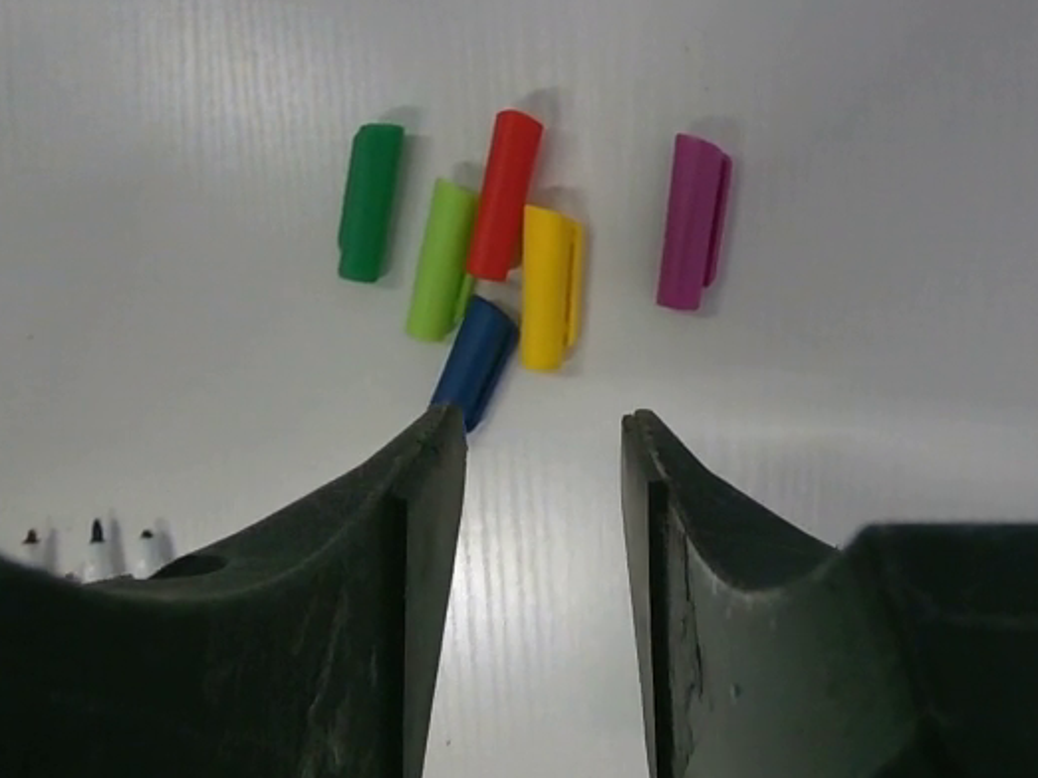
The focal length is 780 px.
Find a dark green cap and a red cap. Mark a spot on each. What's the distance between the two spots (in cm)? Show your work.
Dark green cap: at (380, 143), depth ≈ 20.0 cm
Red cap: at (515, 139), depth ≈ 19.1 cm
Difference in the image plane ≈ 3.5 cm
Depth difference = 20.0 - 19.1 = 0.9 cm
Total distance = sqrt(difference in the image plane^2 + depth difference^2) = sqrt(3.5^2 + 0.9^2) = 3.6 cm
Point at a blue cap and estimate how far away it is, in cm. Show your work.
Pixel: (485, 344)
Opposite edges: (448, 354), (500, 374)
Apparent size = sqrt((500 - 448)^2 + (374 - 354)^2) = 56 px
Physical size ≈ 1.4 cm
Distance from the camera = focal length * physical size / apparent size = 780 * 1.4 / 56 = 19.5 cm
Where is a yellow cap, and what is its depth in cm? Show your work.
Pixel: (550, 235)
Opposite edges: (550, 370), (553, 211)
Apparent size = sqrt((553 - 550)^2 + (370 - 211)^2) = 159 px
Physical size ≈ 4.0 cm
Distance from the camera = focal length * physical size / apparent size = 780 * 4.0 / 159 = 19.6 cm
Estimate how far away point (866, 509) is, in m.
0.20
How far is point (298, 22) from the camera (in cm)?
20.9
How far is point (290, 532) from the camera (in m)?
0.09
